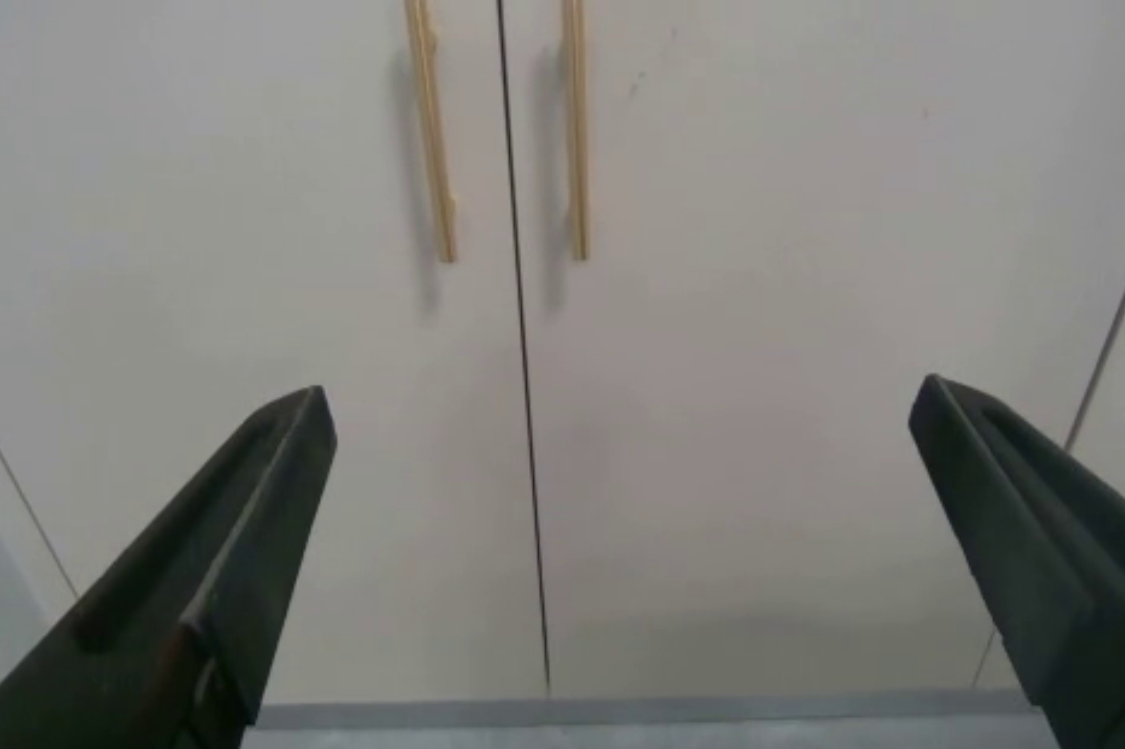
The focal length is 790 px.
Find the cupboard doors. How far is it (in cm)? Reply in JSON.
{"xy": [767, 242], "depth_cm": 46.8}
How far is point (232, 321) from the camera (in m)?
0.494
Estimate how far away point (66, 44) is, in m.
0.404
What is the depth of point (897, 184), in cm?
44.9
